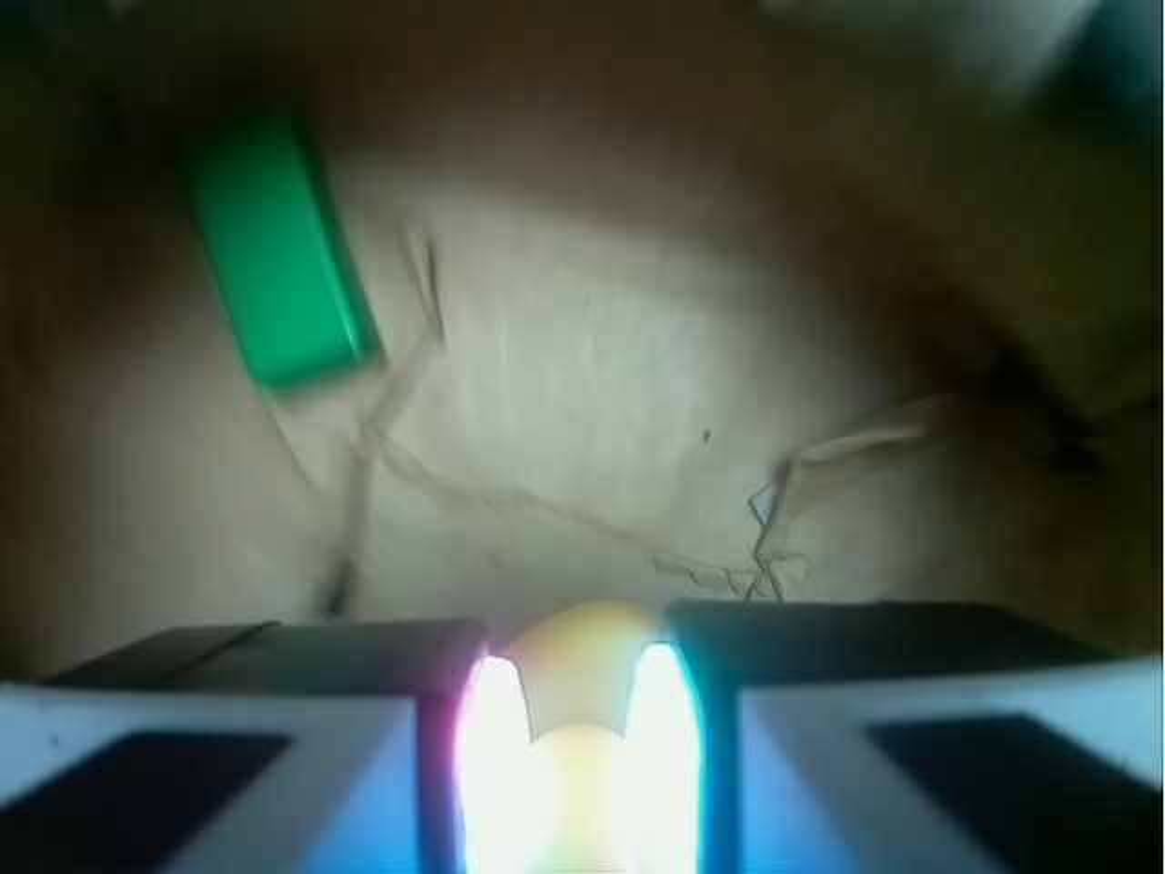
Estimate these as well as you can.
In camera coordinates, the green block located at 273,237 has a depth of 14.0 cm.
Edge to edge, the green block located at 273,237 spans 3.2 cm.
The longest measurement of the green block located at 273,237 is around 6.5 cm.
